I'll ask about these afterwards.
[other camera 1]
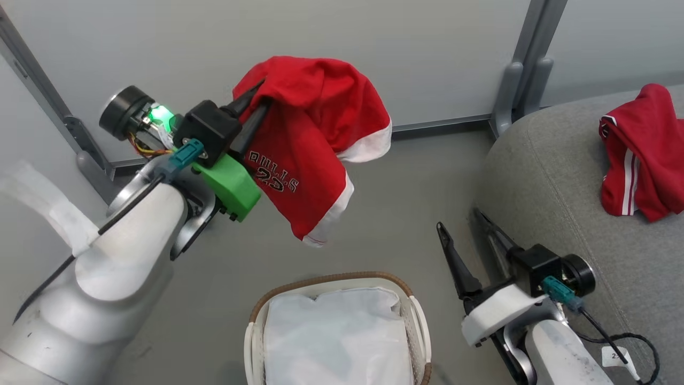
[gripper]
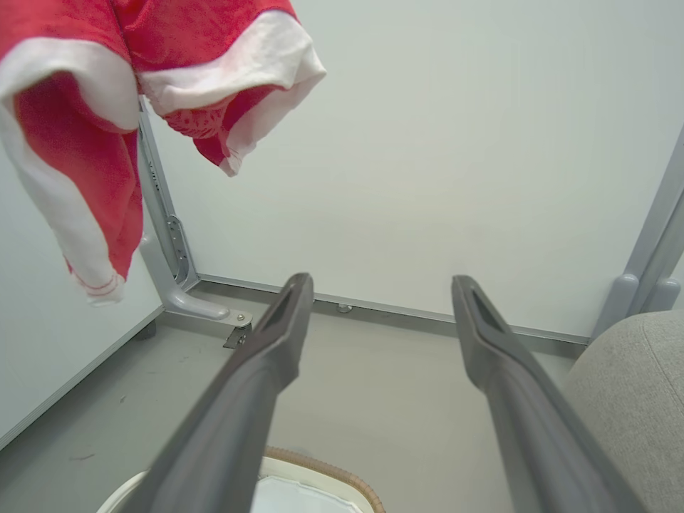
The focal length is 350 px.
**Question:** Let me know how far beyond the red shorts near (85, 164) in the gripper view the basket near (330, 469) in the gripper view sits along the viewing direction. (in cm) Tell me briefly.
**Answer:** 25 cm farther.

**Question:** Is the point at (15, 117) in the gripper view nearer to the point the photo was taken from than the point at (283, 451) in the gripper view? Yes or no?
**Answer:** Yes.

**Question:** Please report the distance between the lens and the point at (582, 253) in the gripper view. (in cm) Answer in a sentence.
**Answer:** The depth is 58 cm.

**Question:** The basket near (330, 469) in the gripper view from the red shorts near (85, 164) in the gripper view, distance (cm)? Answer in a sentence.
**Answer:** I'd say 40 cm.

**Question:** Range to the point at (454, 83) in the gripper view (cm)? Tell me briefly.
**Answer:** Close to 53 cm.

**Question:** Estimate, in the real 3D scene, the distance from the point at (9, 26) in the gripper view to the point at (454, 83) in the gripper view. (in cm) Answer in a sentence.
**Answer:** The distance is about 53 cm.

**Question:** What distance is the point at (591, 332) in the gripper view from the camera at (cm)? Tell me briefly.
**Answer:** Around 64 cm.

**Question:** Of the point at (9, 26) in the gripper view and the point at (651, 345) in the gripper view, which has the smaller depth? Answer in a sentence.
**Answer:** The point at (9, 26) in the gripper view is closer to the camera.

